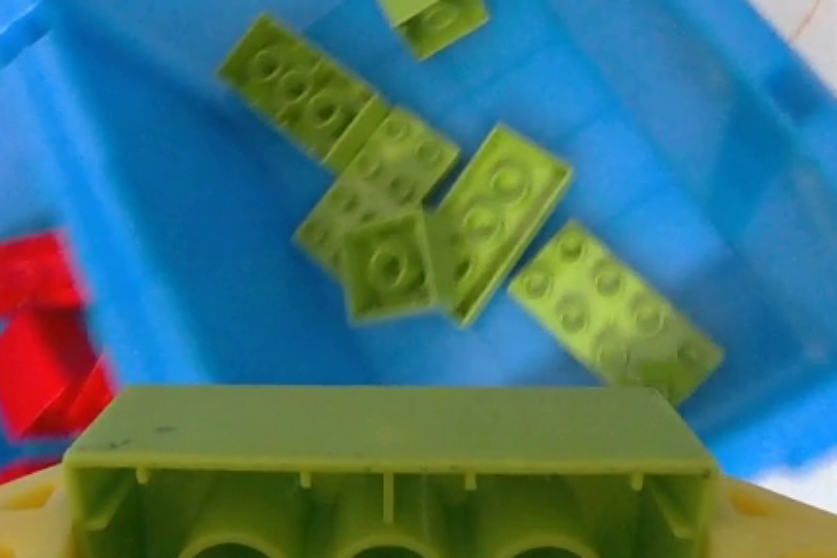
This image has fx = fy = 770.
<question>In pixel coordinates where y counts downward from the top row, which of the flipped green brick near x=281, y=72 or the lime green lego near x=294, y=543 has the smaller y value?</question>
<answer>the flipped green brick</answer>
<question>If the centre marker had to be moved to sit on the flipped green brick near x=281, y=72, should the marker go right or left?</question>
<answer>left</answer>
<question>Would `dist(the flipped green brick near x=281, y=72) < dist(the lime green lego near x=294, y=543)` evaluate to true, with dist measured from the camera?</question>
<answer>no</answer>
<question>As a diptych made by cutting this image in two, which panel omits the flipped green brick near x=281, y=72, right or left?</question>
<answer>right</answer>
